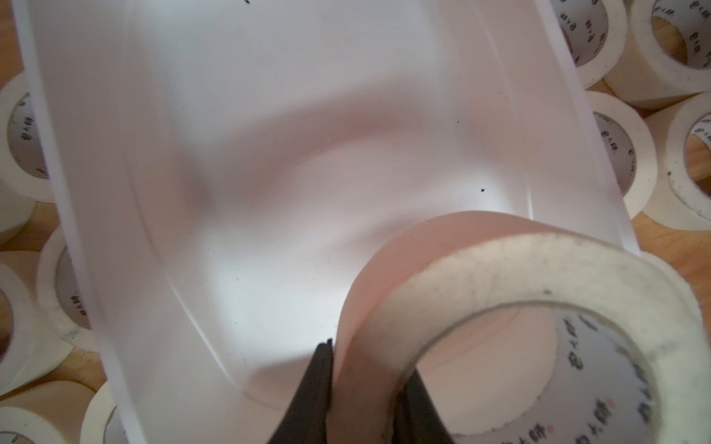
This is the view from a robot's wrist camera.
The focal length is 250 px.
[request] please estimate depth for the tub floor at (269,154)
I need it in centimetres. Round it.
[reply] The tub floor at (269,154) sits about 24 cm away.
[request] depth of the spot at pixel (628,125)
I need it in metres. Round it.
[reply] About 0.21 m.
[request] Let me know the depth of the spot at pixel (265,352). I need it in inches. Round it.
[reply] Maybe 9 in.
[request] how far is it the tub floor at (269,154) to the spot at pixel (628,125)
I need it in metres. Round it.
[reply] My estimate is 0.32 m.
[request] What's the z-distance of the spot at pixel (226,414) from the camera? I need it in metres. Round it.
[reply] About 0.19 m.
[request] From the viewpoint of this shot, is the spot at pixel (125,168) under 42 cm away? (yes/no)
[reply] yes
